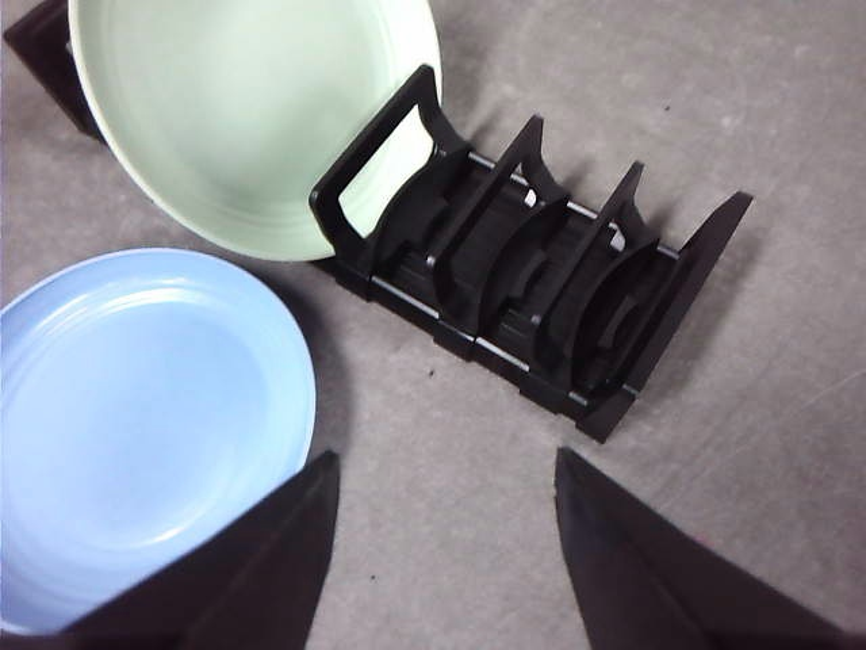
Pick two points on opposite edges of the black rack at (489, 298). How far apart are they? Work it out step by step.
True span ≈ 17.7 cm
Edges: (360, 134), (680, 321)
Span in the image = √((680 - 360)² + (321 - 134)²) = 371 px
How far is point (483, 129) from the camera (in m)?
0.407
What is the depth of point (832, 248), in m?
0.361
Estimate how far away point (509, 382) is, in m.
0.334
